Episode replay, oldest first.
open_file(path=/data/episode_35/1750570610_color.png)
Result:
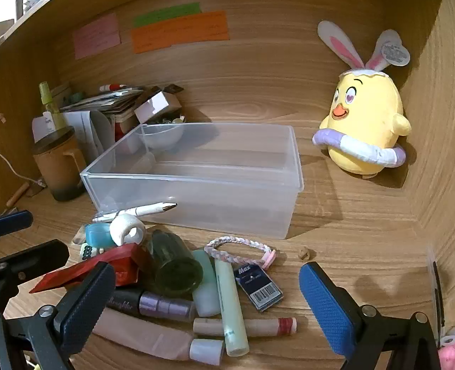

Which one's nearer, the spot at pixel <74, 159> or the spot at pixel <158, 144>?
spot at pixel <74, 159>
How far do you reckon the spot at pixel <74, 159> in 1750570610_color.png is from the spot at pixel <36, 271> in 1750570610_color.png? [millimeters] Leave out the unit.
275
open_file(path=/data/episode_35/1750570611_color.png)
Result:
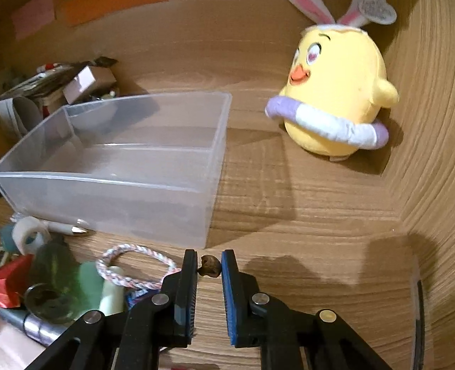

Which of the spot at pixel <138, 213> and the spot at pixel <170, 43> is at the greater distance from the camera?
spot at pixel <170, 43>
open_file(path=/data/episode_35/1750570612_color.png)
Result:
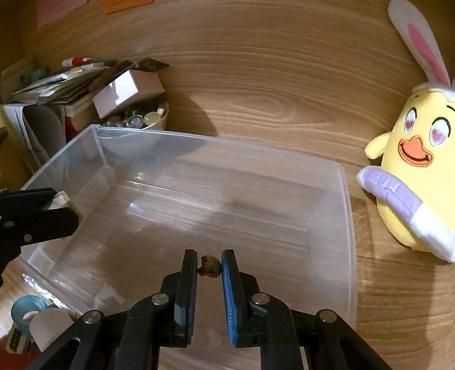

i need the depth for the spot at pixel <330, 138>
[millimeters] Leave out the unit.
278
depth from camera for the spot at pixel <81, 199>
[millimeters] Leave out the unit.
201
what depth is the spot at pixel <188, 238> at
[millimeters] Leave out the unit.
195
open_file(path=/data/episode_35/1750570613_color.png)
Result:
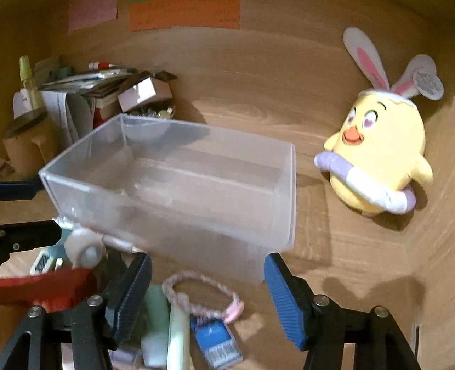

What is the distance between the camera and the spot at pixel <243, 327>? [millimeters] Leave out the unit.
156
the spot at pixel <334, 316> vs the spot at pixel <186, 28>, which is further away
spot at pixel <186, 28>
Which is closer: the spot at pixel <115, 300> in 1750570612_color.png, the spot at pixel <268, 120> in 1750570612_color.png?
spot at pixel <115, 300> in 1750570612_color.png
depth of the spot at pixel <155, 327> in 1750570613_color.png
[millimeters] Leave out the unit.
136
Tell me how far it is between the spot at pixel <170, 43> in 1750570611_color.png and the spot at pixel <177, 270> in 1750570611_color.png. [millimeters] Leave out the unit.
342
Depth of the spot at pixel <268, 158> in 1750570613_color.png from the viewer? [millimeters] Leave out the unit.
282
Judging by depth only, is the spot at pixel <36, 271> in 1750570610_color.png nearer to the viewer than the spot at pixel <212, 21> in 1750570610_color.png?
yes
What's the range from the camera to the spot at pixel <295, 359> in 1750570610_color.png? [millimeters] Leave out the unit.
126
